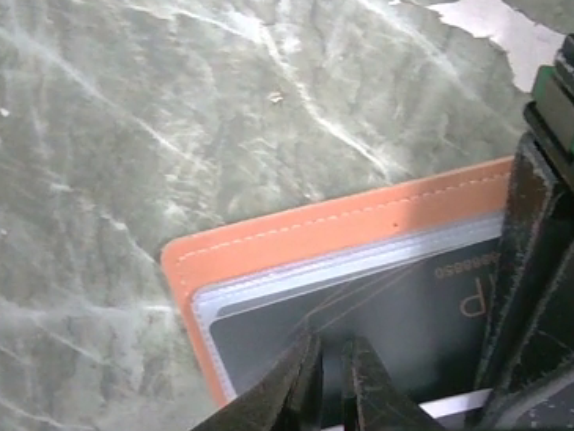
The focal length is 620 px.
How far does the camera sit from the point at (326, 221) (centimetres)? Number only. 15.1
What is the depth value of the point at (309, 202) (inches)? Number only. 6.2
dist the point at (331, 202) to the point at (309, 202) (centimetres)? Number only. 0.8
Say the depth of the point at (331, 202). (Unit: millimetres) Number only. 151
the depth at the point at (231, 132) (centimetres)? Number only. 15.5
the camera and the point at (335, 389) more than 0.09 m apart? Yes.
